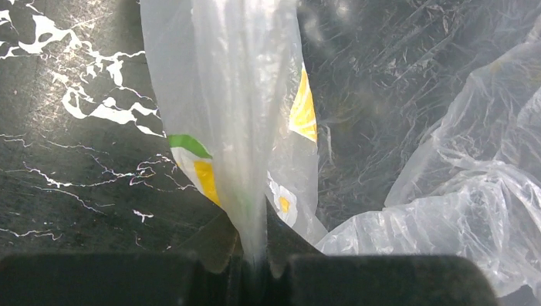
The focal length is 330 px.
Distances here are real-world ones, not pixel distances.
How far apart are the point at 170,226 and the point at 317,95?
7.26 inches

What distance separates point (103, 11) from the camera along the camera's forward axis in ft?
0.78

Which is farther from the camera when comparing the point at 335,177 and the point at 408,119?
the point at 408,119

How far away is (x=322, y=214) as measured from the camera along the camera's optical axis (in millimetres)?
345

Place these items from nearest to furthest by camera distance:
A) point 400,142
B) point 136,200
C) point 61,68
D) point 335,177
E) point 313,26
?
point 61,68, point 136,200, point 313,26, point 335,177, point 400,142

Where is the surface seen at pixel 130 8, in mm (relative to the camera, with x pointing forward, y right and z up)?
(247, -106, 109)

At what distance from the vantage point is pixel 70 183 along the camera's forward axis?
0.24 meters

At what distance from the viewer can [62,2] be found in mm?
227

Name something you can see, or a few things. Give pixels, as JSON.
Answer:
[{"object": "bag", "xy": [235, 85]}]

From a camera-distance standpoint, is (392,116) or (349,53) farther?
(392,116)

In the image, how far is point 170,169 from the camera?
0.27m

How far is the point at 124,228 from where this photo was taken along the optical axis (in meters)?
0.26

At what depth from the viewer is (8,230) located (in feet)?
0.73

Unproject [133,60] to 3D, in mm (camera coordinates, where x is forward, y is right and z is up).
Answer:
(251, -105, 71)

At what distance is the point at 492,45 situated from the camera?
301 millimetres

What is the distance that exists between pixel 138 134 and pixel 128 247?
0.298ft

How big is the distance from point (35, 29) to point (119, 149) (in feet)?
0.33

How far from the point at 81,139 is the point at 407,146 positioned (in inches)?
13.07
